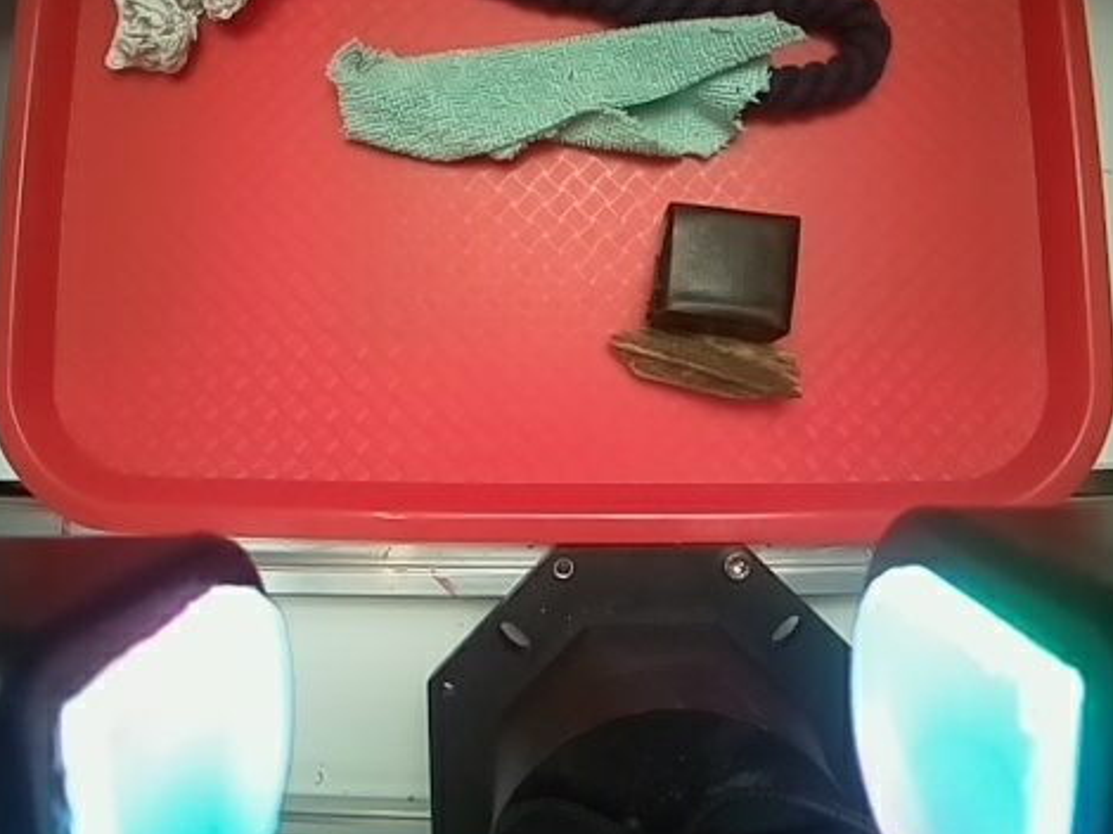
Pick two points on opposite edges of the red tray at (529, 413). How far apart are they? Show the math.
True size ≈ 42.7 cm
Edge pixels: (5, 148), (1095, 148)
Size in pixels = 1095 - 5 = 1090 px
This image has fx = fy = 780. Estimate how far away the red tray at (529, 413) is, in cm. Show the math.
Depth = focal length · true size / size in pixels = 780 · 42.7 / 1090 = 30.6 cm
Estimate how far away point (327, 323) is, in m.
0.306
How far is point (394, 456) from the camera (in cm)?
30.0
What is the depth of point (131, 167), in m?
0.314
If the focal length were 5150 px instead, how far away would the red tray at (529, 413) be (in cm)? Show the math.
Depth = focal length · true size / size in pixels = 5150 · 42.7 / 1090 = 201.7 cm
